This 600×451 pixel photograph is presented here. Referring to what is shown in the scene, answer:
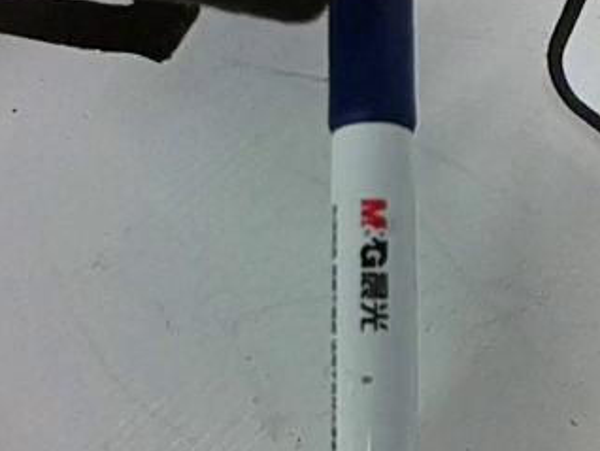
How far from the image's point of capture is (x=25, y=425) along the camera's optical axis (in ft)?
0.734

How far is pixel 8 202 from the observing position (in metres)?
0.263

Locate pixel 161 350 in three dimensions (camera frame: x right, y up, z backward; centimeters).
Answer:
(-5.0, -4.4, -22.5)

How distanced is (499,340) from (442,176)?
63 mm

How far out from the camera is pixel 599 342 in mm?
197

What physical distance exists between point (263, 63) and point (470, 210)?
0.349 ft

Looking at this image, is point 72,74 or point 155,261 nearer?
point 155,261

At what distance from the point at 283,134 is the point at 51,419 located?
0.457 ft

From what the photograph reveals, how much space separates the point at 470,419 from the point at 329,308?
6.0 cm

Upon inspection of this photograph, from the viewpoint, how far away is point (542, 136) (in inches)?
9.04

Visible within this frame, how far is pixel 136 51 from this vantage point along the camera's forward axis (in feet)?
0.491

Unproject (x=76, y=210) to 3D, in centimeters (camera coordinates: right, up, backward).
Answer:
(-9.1, 0.6, -25.5)

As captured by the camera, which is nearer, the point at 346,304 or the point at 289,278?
the point at 346,304

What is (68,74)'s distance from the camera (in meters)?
0.285

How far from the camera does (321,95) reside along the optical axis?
25.4 cm

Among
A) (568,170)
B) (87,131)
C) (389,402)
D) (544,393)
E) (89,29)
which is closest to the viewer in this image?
(389,402)

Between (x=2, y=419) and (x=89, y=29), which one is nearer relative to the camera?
(x=89, y=29)

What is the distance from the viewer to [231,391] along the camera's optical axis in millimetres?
215

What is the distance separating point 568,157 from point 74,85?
21.3cm

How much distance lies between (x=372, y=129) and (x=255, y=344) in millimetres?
153

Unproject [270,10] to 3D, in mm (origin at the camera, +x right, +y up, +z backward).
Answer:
(-3, 22, -66)

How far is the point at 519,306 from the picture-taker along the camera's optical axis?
0.680 ft

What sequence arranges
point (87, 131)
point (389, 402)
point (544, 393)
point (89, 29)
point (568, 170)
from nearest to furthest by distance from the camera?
point (389, 402)
point (89, 29)
point (544, 393)
point (568, 170)
point (87, 131)
